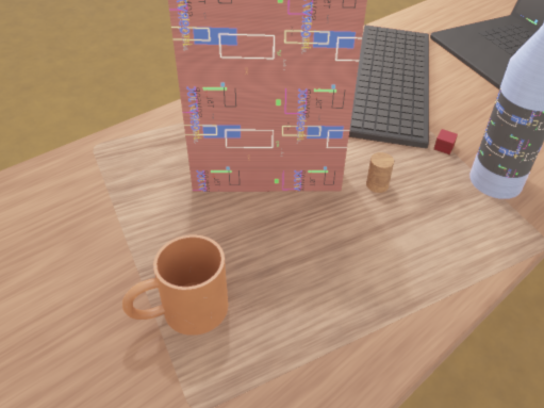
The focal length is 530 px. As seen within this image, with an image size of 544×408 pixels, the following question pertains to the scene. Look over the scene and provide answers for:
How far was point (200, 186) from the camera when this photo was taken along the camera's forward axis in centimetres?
72.0

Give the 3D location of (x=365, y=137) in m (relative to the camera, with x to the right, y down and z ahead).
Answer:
(0.144, -0.101, 0.806)

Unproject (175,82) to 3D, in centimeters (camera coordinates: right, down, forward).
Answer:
(-40.6, -51.3, 229.3)

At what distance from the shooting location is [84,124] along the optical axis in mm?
2082

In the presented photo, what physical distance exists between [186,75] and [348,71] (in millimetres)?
180

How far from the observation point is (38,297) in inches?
24.03

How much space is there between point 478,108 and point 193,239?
0.568m

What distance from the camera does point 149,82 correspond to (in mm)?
2289

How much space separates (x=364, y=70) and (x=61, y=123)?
4.930 feet

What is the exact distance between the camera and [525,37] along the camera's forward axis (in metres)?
1.034

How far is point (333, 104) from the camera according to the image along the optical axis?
24.68 inches

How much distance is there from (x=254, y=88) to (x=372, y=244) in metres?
0.238

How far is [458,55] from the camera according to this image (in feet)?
3.225

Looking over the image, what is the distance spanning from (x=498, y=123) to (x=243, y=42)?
0.340m

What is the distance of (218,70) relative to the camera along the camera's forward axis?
0.594 m

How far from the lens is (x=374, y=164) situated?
27.53 inches

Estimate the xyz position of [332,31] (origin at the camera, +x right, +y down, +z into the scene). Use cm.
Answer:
(6.5, -18.4, 56.0)
